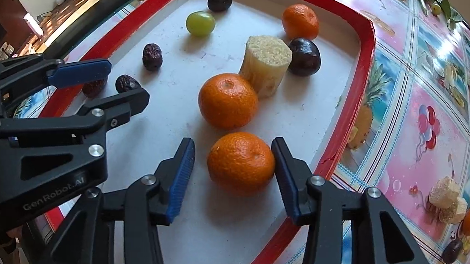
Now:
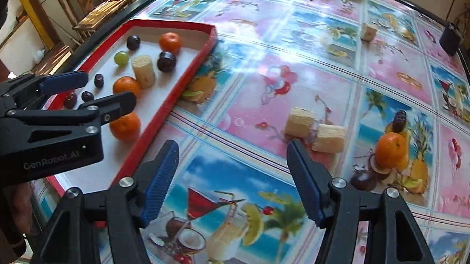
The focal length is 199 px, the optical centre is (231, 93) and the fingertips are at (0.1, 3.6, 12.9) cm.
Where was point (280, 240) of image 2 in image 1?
out of view
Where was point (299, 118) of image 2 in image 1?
[452, 194]
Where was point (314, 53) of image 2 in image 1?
[446, 95]
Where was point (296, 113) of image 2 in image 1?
[451, 187]
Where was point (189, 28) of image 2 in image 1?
[321, 6]
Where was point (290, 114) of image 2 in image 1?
[447, 187]
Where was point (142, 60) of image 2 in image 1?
[274, 50]
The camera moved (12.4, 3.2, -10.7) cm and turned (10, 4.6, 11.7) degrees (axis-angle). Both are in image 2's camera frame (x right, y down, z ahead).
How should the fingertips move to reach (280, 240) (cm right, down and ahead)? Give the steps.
Match in image 1: out of view, so can't triangulate
Estimated depth ≈ 13.0 cm
Right of the camera ≈ 4.1 cm
Down from the camera ≈ 12.4 cm
From the fingertips = (right, down, depth) - fingertips = (4.1, 12.4, 13.0) - (0.1, 3.6, 12.9) = (4.0, 8.8, 0.1) cm
If I closed now, would that point be between the fingertips? no
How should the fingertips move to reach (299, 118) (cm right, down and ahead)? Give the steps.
Match in image 1: (452, 194)
Lens distortion: too large to triangulate
Estimated depth ≈ 17.2 cm
Right of the camera ≈ 6.1 cm
Down from the camera ≈ 2.3 cm
From the fingertips = (right, down, depth) - fingertips = (6.1, 2.3, 17.2) - (0.1, 3.6, 12.9) = (6.0, -1.3, 4.3) cm
If I closed now, would that point be between the fingertips? no
